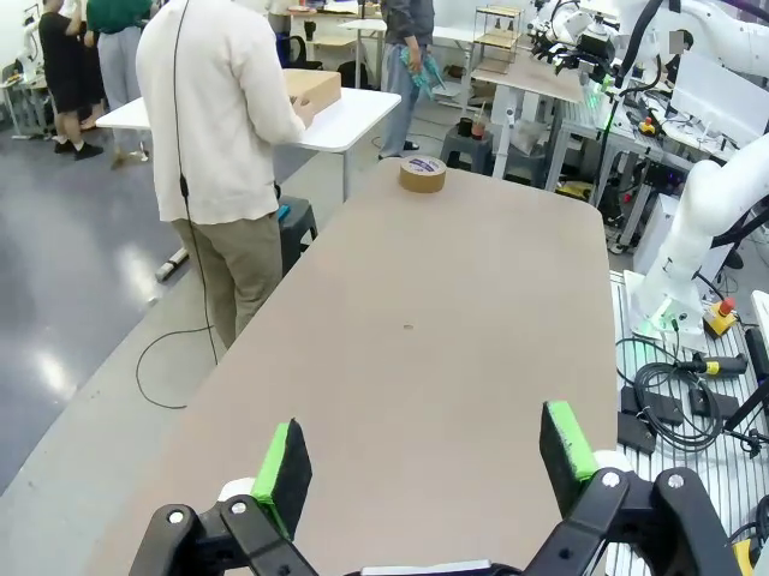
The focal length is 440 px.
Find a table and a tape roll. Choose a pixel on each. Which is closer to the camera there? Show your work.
Table: pixel (480, 360), depth ~ 64.8 cm
Tape roll: pixel (422, 174), depth ~ 97.8 cm
Compare the depths: 64.8 < 97.8
Closer to the camera: table
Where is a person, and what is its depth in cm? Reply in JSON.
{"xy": [222, 132], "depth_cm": 89.7}
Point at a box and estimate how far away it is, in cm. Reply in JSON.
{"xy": [311, 87], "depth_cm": 131.0}
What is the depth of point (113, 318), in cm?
179.3
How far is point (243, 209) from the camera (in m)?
1.013
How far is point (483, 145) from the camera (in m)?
2.469
